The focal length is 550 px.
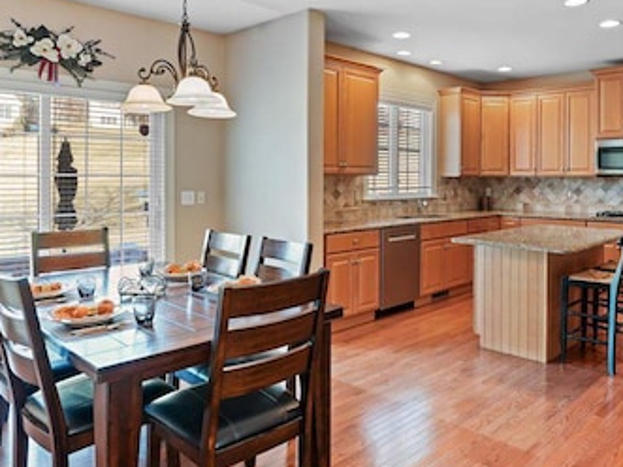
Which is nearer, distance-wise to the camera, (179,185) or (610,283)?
(610,283)

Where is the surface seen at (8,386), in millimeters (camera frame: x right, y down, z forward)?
(-1229, 616, 2583)

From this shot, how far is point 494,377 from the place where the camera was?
12.0 ft

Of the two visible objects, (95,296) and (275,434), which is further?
(95,296)

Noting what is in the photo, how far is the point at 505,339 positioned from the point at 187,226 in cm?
286

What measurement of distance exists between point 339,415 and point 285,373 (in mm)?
1210

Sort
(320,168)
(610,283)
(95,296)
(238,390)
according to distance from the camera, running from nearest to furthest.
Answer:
1. (238,390)
2. (95,296)
3. (610,283)
4. (320,168)

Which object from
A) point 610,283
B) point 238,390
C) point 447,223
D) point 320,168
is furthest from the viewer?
point 447,223

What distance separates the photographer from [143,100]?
2893mm

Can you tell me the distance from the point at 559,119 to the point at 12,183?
537 cm

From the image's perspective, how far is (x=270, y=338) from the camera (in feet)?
6.82

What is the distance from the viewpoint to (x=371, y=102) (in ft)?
16.7

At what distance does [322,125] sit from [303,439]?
275 centimetres

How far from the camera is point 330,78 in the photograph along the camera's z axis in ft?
15.4

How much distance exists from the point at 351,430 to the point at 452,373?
1.04 meters

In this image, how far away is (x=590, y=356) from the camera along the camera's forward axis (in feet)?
12.9

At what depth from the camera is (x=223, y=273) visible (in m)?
3.43

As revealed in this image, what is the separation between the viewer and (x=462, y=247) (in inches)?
234

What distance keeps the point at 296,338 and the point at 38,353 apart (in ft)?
2.86

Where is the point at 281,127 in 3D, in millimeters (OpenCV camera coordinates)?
(-228, -883, 4516)

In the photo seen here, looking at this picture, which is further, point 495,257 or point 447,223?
point 447,223

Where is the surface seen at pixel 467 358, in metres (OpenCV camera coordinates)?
(1.17, 0.91, 4.04)

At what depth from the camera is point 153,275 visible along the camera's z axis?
2.88 m
